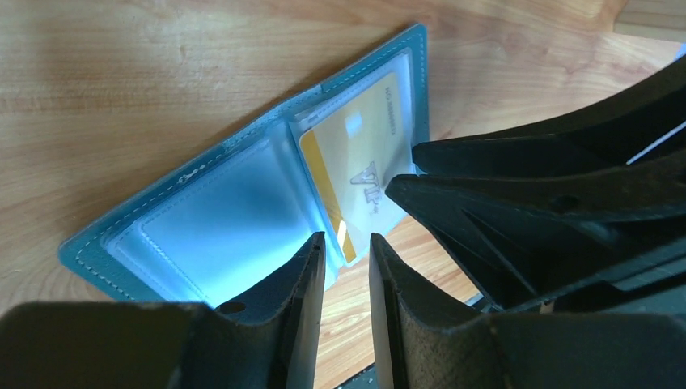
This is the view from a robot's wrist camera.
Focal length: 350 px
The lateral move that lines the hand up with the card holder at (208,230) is 5.2 centimetres left.
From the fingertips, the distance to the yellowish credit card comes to 4.2 centimetres.
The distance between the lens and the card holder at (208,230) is 13.2 centimetres.
